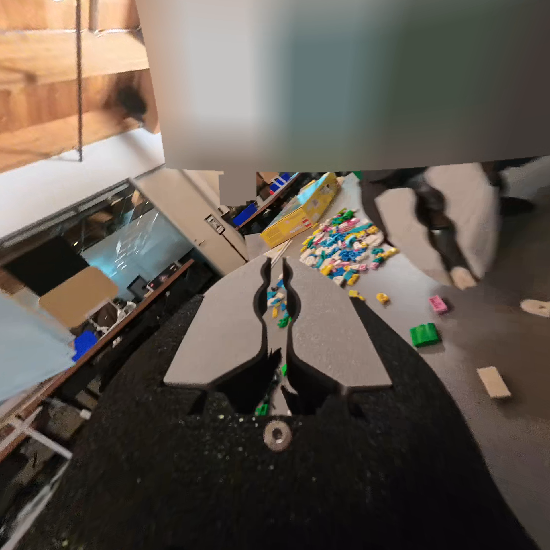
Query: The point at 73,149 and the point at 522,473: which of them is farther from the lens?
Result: The point at 73,149
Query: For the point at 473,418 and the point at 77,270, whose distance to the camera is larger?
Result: The point at 77,270
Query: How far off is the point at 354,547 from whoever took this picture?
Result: Roughly 3.6cm
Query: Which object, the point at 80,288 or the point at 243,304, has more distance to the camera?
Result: The point at 80,288
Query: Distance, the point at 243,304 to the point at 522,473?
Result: Roughly 13.4cm
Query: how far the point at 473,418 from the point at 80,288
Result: Roughly 176.5cm
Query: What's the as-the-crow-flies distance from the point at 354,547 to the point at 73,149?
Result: Roughly 487.8cm
